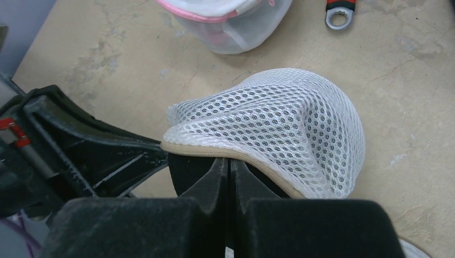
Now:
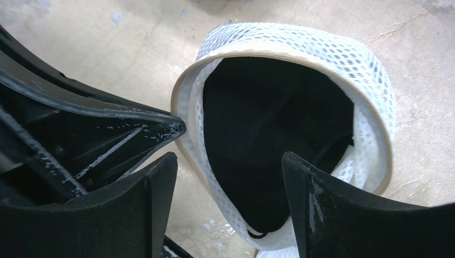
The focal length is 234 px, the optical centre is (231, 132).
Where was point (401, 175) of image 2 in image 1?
[405, 200]
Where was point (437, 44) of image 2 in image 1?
[426, 83]
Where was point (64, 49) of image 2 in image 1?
[124, 97]
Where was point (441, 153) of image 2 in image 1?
[443, 180]
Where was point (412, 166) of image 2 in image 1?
[415, 192]
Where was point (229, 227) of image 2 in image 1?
hidden
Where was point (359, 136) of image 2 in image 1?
moved
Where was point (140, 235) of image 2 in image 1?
on the gripper
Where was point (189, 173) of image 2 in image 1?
hidden
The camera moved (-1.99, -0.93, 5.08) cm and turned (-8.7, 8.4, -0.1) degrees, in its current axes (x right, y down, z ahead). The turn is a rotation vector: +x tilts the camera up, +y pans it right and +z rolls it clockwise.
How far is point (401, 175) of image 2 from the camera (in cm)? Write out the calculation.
In image 1: (405, 200)
Lens distortion: small
Without the rotation = (405, 200) rotated by (8.7, -8.4, 0.1) degrees = (352, 159)
Disparity in x = 352 - 401 = -49 px
Pixels from centre = 352 - 231 = 121 px
Depth = (focal length * move right - pixels from centre * move ahead) / disparity = (234 * (-1.99) - 121 * 5.08) / (-49) = (-465.66 - 614.68) / (-49) = -1080.34 / (-49) = 22.0 cm
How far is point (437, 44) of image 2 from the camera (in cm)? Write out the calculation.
In image 1: (426, 83)
Lens distortion: small
Without the rotation = (426, 83) rotated by (8.7, -8.4, 0.1) degrees = (380, 52)
Disparity in x = 380 - 437 = -57 px
Pixels from centre = 380 - 231 = 149 px
Depth = (focal length * move right - pixels from centre * move ahead) / disparity = (234 * (-1.99) - 149 * 5.08) / (-57) = (-465.66 - 756.92) / (-57) = -1222.58 / (-57) = 21.4 cm
